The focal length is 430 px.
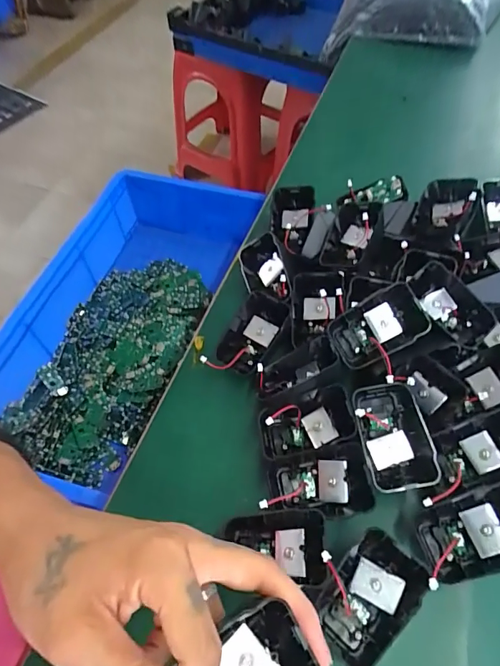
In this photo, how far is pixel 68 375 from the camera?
774 mm

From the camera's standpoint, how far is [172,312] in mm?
857

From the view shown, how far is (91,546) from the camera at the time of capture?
194 mm

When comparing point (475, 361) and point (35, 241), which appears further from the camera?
point (35, 241)

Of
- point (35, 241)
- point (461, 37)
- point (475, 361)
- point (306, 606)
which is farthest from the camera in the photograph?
point (35, 241)

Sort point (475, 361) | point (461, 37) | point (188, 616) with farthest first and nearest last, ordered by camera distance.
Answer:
point (461, 37), point (475, 361), point (188, 616)

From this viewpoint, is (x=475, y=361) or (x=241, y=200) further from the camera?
(x=241, y=200)

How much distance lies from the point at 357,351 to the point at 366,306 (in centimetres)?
3.5

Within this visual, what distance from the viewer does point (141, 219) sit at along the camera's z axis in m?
1.002

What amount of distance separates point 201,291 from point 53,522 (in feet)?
2.355

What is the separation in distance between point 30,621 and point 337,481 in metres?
0.188

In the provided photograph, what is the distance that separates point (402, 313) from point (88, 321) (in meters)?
0.677

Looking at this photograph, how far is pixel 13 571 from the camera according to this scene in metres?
0.191

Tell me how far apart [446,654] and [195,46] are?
4.725 feet

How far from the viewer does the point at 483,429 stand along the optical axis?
30.1 cm

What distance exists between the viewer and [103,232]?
3.246ft

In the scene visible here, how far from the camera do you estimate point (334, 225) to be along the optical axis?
1.320ft

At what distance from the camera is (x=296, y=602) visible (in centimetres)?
20.8

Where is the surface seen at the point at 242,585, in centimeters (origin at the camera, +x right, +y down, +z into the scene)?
(-0.4, 12.2, 20.8)

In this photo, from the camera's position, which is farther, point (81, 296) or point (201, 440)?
point (81, 296)

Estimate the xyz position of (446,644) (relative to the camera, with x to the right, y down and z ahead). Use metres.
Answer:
(0.111, 0.176, 0.244)

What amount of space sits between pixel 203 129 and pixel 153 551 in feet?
6.306

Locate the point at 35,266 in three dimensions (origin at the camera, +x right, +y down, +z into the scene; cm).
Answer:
(-80.0, -25.0, 160.8)
